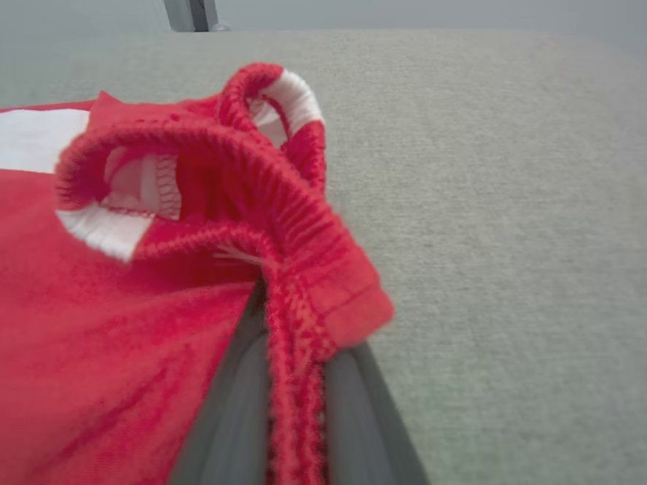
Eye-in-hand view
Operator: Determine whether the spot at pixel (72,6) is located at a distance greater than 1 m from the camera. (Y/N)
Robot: N.
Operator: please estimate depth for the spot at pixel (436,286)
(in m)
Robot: 0.13
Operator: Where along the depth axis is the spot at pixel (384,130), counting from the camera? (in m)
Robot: 0.19
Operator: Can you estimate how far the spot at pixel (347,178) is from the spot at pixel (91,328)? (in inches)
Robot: 4
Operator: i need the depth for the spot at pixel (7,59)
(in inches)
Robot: 9
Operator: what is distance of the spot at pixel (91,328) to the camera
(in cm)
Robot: 10
